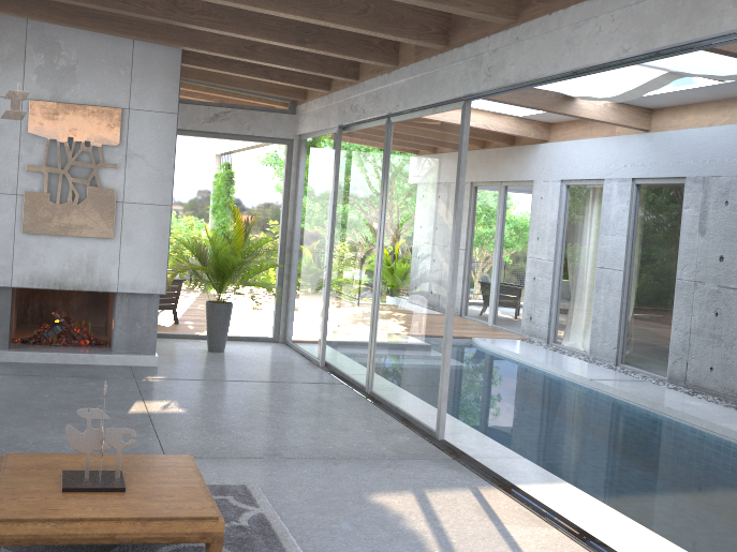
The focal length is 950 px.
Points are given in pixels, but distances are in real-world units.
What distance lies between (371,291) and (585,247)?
207 inches

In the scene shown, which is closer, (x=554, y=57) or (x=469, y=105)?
(x=554, y=57)

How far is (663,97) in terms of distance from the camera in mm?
11537

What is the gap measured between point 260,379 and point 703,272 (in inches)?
208

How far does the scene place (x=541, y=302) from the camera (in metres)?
14.8

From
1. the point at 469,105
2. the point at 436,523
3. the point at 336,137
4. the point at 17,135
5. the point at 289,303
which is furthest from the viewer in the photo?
the point at 289,303

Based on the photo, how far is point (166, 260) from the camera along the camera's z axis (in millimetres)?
9914

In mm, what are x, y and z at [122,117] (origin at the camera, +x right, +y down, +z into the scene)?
(-2537, -1641, 9647)

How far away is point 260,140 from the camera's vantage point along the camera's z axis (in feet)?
40.1

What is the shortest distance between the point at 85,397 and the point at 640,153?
782 centimetres

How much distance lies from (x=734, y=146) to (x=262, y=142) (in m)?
5.61

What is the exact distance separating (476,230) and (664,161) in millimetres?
5550

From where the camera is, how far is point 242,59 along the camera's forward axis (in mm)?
9437

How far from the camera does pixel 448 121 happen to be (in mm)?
7886

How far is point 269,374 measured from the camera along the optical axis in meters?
10.1

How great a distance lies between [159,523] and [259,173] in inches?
334

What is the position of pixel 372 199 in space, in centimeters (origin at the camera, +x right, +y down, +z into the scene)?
(4, -77, 966)

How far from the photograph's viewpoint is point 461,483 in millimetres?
6540

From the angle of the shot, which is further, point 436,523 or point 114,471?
point 436,523

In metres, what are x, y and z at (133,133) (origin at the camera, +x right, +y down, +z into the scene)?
(-2.43, -1.48, 9.69)

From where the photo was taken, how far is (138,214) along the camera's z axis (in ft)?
32.1

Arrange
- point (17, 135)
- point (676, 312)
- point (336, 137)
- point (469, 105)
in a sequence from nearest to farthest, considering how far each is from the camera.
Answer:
point (469, 105)
point (17, 135)
point (336, 137)
point (676, 312)

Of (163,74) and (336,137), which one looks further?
(336,137)
